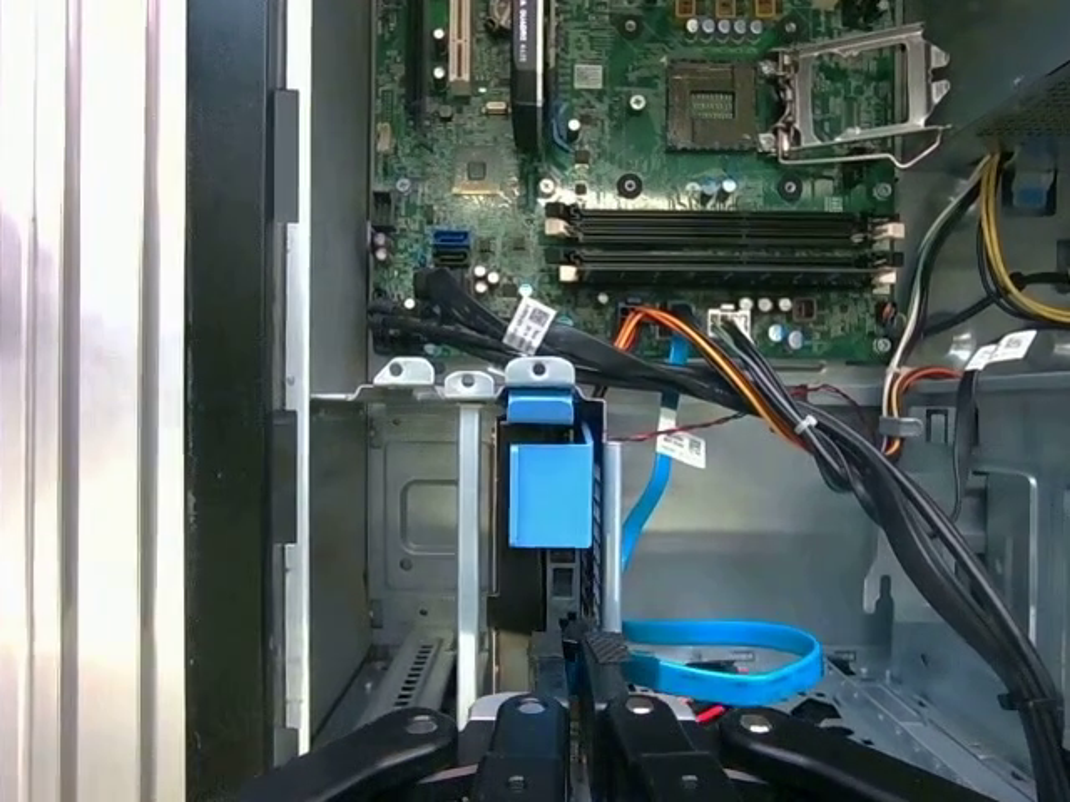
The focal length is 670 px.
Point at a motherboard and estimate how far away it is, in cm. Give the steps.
Pixel: (574, 157)
Endpoints: (375, 181), (895, 181)
Apparent size = 895 - 375 = 520 px
Real size: about 24.3 cm
Depth = focal length * real size / apparent size = 670 * 24.3 / 520 = 31.3 cm
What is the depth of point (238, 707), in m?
0.15
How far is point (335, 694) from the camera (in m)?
0.24
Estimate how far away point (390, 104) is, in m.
0.31
